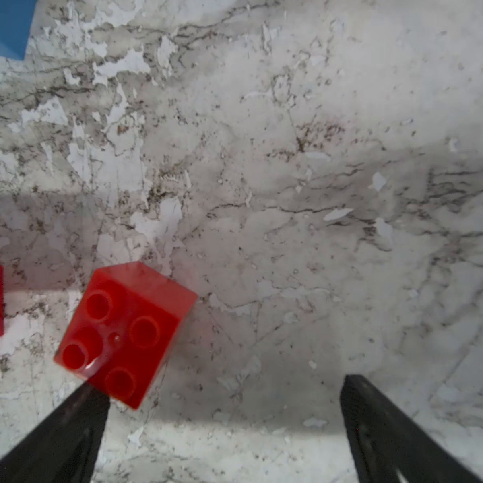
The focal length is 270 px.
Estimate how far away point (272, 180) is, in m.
0.121
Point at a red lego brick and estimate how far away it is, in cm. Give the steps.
Pixel: (134, 307)
Edge pixels: (79, 304), (166, 351)
Size in the image = sqrt((166 - 79)^2 + (351 - 304)^2) = 99 px
Real size: about 3.0 cm
Depth = focal length * real size / size in the image = 270 * 3.0 / 99 = 8.2 cm
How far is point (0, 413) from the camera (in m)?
0.127
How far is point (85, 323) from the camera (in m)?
0.085
